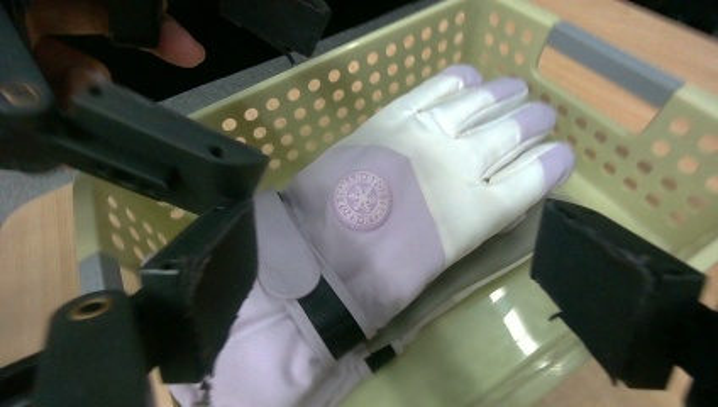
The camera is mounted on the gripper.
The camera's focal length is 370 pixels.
Operator: Hey, how wide's the round lilac snowflake badge located at (363,199)?
Robot: 3 centimeters.
Operator: Give me the direct distance from the perforated basket located at (490,356) to the round lilac snowflake badge located at (363,199).
Robot: 11 centimeters.
